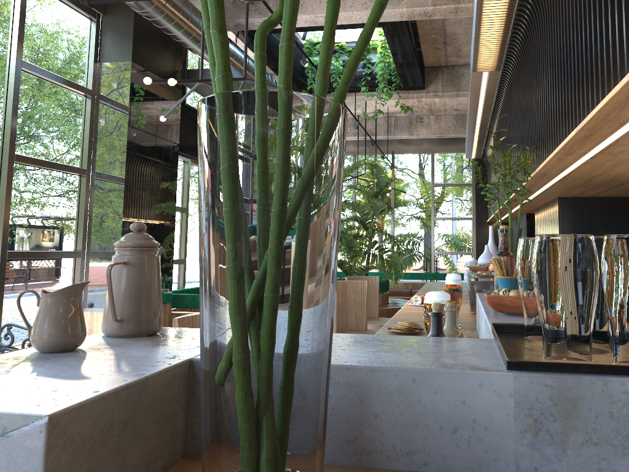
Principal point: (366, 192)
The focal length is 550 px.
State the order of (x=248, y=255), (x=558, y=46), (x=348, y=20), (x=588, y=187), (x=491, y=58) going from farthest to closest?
(x=348, y=20) > (x=588, y=187) > (x=558, y=46) > (x=491, y=58) > (x=248, y=255)

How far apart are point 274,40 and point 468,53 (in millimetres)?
3093

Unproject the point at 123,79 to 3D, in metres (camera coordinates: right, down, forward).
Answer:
(-2.49, -1.15, 5.58)

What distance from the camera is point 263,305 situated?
0.63m

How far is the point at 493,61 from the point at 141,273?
2.09 metres

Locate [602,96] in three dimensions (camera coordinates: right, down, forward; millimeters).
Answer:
(1111, -453, 2572)

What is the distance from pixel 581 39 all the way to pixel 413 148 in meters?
10.3

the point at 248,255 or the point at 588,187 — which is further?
the point at 588,187

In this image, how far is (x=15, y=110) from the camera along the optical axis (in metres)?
4.59

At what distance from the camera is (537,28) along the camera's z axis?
457 cm

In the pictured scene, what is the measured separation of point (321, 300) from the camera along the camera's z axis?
0.67 meters

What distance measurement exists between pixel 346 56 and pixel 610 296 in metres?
9.15

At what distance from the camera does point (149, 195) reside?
5.89 m

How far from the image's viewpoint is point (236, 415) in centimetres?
63

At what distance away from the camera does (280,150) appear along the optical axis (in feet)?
2.12

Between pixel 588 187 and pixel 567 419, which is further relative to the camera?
pixel 588 187

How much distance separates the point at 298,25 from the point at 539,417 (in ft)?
20.0

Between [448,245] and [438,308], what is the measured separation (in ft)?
39.2

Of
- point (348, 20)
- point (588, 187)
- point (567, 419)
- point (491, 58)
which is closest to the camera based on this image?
point (567, 419)

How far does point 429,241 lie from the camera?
1306 cm

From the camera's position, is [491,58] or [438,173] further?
[438,173]

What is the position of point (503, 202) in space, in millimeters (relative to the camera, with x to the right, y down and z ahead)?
(2084, 154, 8303)

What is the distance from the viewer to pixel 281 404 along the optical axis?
63 centimetres
